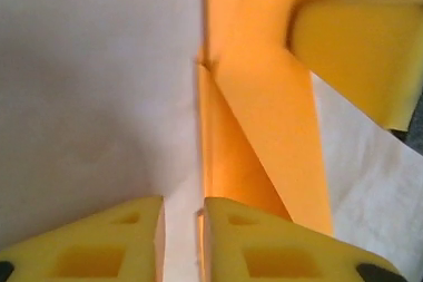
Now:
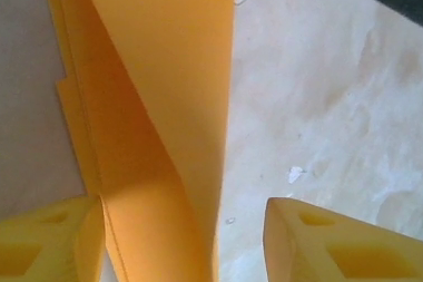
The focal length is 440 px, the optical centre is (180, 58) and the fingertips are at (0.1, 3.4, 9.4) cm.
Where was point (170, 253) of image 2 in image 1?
out of view
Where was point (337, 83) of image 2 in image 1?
[347, 181]
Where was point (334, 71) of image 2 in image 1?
[346, 172]
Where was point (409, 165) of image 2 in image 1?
[388, 240]
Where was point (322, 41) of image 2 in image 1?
[340, 151]
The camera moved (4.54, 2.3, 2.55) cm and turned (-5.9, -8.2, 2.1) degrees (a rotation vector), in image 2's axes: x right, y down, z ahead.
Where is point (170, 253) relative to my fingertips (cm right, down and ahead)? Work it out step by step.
In image 1: out of view, so can't triangulate
Estimated depth ≈ 11.4 cm
Right of the camera = (x − centre x) × depth ÷ focal length = (170 − 180) × 11.4 ÷ 440 = -0.3 cm
Down from the camera = (y − centre y) × depth ÷ focal length = (253 − 58) × 11.4 ÷ 440 = 5.1 cm
From the fingertips = (right, down, depth) − fingertips = (-0.3, 5.1, 11.4) − (0.1, 3.4, 9.4) = (-0.4, 1.7, 2.0) cm
Between the fingers? no
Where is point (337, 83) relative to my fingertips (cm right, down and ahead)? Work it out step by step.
In image 1: (347, 181)
Lens distortion: small
Corrected for the turn = (347, 181) rotated by (5.9, 8.2, -2.1) degrees = (423, 132)
Shift in x = 423 − 337 = 86 px
Pixels from centre = 423 − 180 = 243 px
Depth = (focal length × move right − pixels from centre × move ahead) ÷ shift = (440 × 4.54 − 243 × 2.55) ÷ 86 = (1997.6 − 619.65) ÷ 86 = 1377.95 ÷ 86 = 16.0 cm
Right of the camera = (x − centre x) × depth ÷ focal length = (337 − 180) × 16.0 ÷ 440 = 5.7 cm
Down from the camera = (y − centre y) × depth ÷ focal length = (83 − 58) × 16.0 ÷ 440 = 0.9 cm
From the fingertips = (right, down, depth) − fingertips = (5.7, 0.9, 16.0) − (0.1, 3.4, 9.4) = (5.6, -2.5, 6.6) cm
Between the fingers? no
